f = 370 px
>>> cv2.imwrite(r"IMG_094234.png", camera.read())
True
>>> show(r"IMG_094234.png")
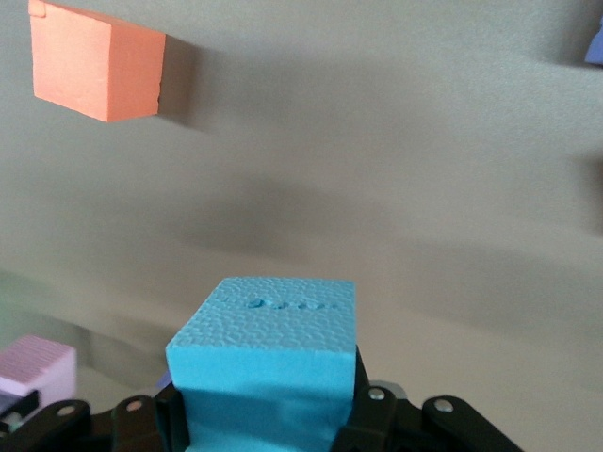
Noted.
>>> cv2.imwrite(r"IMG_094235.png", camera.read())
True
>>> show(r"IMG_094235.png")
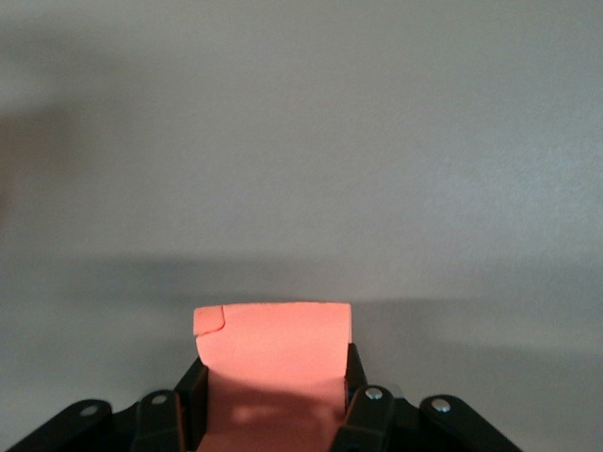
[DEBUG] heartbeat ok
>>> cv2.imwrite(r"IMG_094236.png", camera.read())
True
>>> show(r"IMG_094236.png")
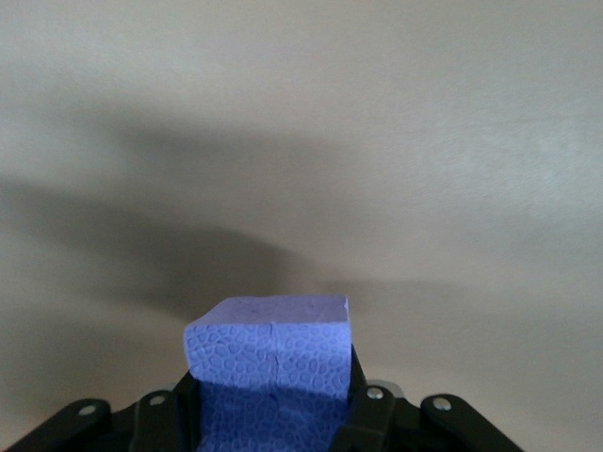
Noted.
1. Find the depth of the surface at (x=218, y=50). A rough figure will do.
24 cm
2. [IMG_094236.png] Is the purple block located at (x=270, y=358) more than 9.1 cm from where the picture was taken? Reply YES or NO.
YES
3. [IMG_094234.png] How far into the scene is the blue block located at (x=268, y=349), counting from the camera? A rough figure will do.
11 cm
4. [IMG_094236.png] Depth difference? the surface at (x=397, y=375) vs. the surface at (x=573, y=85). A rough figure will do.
5 cm
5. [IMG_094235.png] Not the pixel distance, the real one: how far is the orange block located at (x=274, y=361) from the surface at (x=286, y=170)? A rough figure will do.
13 cm
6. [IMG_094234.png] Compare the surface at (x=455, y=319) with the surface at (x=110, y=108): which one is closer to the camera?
the surface at (x=110, y=108)
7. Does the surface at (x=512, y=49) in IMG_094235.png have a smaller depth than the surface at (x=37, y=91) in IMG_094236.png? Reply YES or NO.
YES
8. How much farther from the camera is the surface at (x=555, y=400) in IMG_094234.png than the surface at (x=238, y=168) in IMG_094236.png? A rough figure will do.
7 cm
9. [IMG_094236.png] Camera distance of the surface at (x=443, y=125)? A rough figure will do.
22 cm
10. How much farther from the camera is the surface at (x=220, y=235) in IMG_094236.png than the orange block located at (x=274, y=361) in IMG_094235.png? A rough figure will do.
12 cm
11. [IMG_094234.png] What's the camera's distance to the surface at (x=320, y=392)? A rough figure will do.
11 cm
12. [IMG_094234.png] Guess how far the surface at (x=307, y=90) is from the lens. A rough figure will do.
26 cm
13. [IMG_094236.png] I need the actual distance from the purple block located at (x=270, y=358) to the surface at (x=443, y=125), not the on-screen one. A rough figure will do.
18 cm
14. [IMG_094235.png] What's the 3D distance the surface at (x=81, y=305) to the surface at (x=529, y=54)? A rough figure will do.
33 cm
